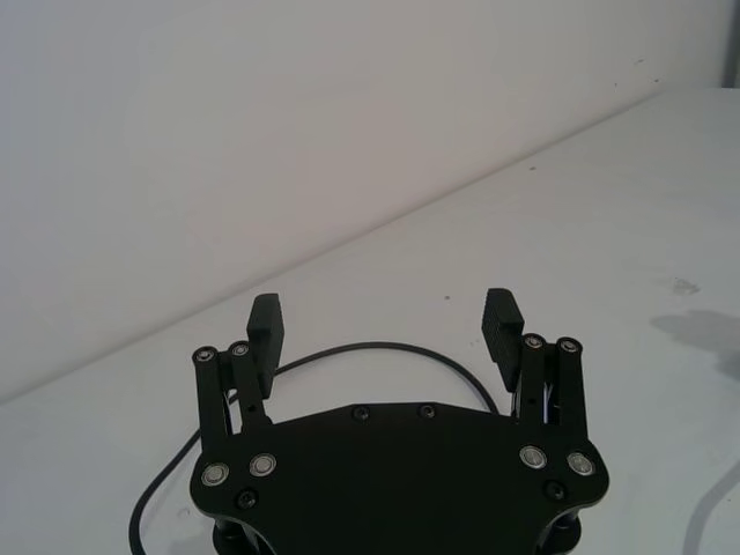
Measured from the camera, the surface at <406, 474> is 0.105 m away.
The segment joining the surface at <376, 495> and the surface at <491, 76> has a length of 0.664 m.
The 3D distance between the surface at <406, 474> and the surface at <498, 517> comes to 0.022 m.
Measured from the camera, the surface at <686, 208> sits behind the surface at <376, 495> by 0.445 m.
Measured from the camera, the surface at <498, 517> is 0.096 m away.
The image puts the surface at <491, 76> at a depth of 0.652 m.
The camera is separated from the surface at <421, 19> by 0.552 m.
In this image, the depth of the surface at <204, 297> is roughly 0.500 m.
